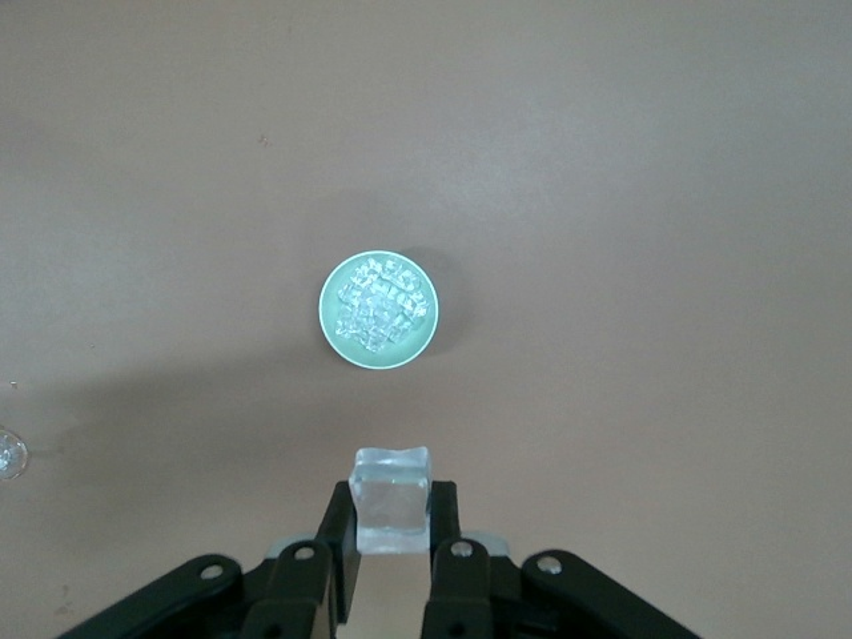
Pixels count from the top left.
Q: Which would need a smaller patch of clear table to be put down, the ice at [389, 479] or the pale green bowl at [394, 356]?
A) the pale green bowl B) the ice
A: B
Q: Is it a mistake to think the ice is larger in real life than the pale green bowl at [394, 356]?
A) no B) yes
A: B
